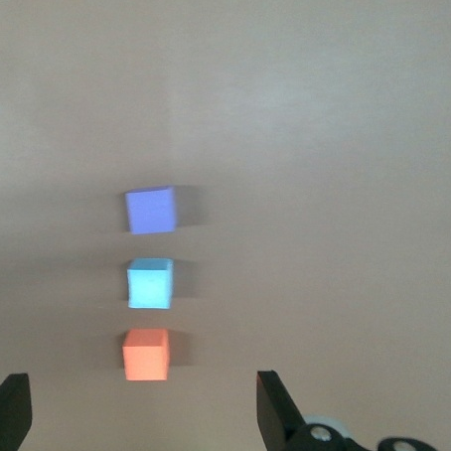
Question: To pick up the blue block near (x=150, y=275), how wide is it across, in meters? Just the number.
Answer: 0.065

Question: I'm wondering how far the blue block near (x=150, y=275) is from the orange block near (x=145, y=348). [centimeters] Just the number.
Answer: 12.4

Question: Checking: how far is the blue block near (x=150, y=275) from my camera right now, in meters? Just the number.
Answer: 0.570

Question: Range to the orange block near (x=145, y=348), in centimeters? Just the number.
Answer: 60.7

